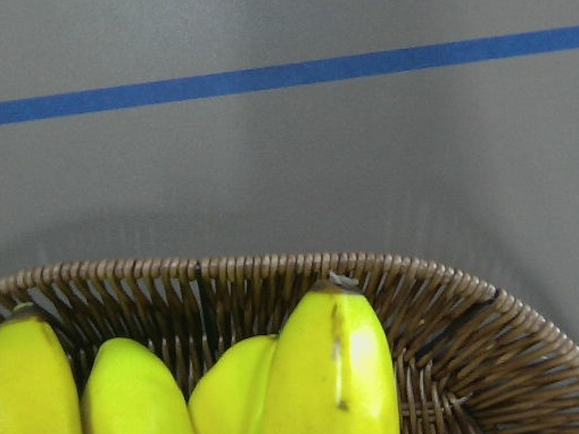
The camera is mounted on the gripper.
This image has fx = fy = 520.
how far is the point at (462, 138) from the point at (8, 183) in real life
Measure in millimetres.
205

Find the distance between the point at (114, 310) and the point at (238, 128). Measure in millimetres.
94

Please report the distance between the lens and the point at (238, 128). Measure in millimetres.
235

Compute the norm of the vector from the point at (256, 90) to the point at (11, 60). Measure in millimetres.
112

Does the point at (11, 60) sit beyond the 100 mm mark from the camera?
yes

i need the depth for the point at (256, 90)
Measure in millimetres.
236

